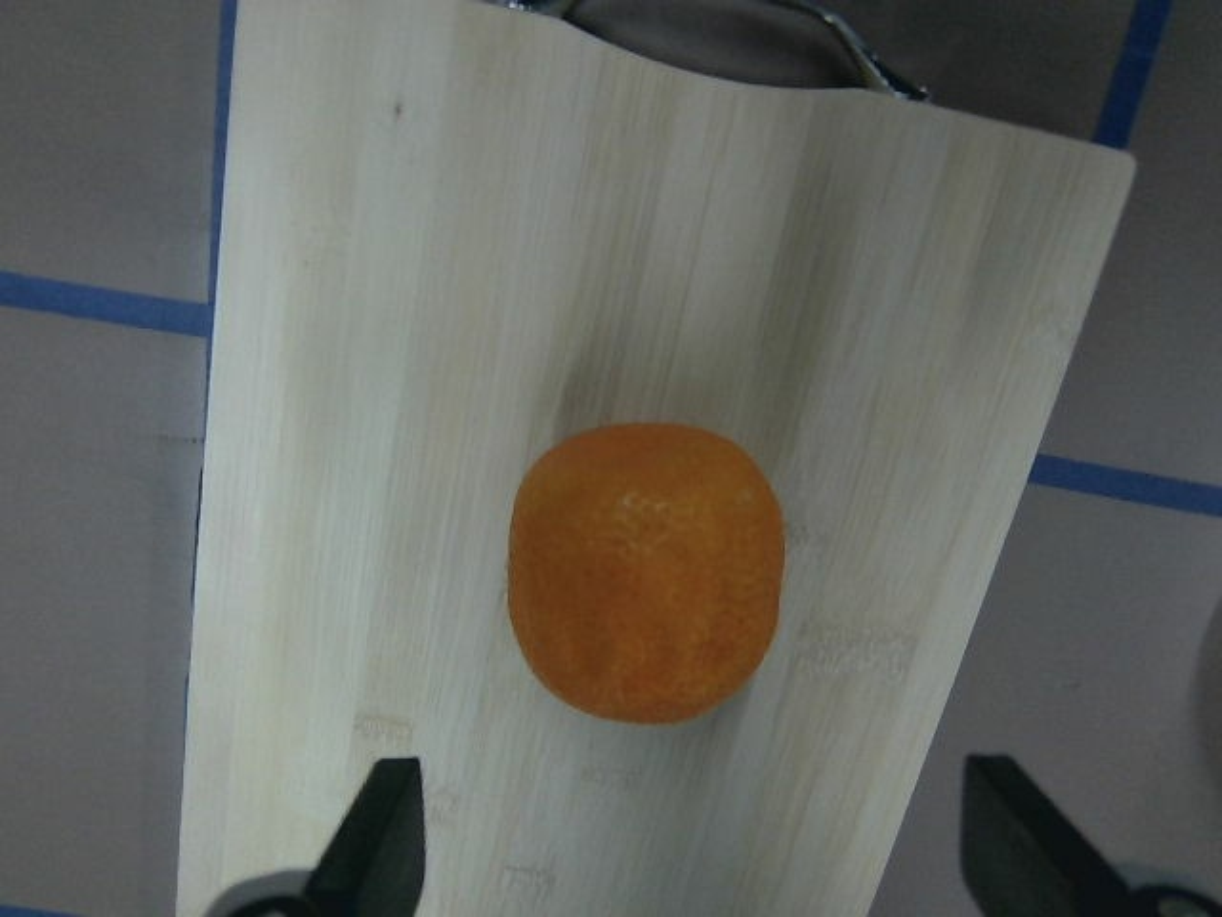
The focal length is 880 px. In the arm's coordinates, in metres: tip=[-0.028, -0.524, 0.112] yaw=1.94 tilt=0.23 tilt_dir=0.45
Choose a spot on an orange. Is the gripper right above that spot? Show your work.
Orange: pixel (646, 539)
Going straight down, the gripper lands at: (666, 649)
Offset right in the picture ~ -0.005 m
Offset up in the picture ~ 0.024 m
Picture right, in the arm's axes = (cos(yaw), sin(yaw)) = (cos(1.94), sin(1.94)) = (-0.361, 0.933)
Picture up, in the arm's axes = (-sin(yaw), cos(yaw)) = (-0.933, -0.361)
Move = offset right * picture right + offset up * picture up = -0.005 * (-0.361, 0.933) + 0.024 * (-0.933, -0.361) = (-0.021, -0.013) m
New position = tip + move = (-0.028, -0.524) + (-0.021, -0.013) = (-0.049, -0.537) m
Length of the move = sqrt((-0.021)**2 + (-0.013)**2) = 0.025 m
Lined up (within 0.02 m)? 0.025 >= 0.02, so no
